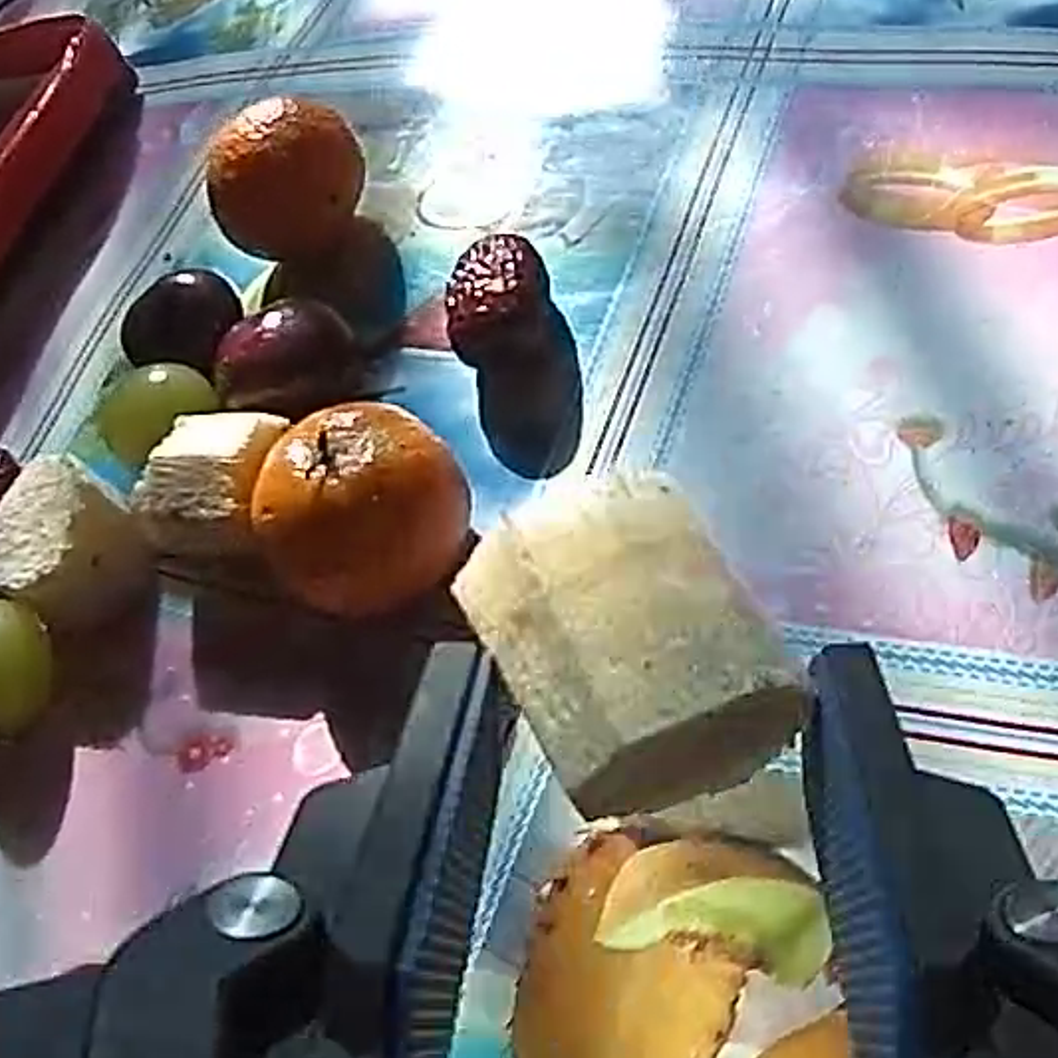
<question>To set a sponge in the same half of the image as the part of the fruit-print cloth at (1057, 362), should the robot put it in the right or left half?</question>
<answer>Right.</answer>
<question>If you swept your gaze across the photo from one side edge to the other, which edge, right or left, should you start from to reach the fruit-print cloth at (1057, 362) as late as possible?</question>
<answer>Left.</answer>
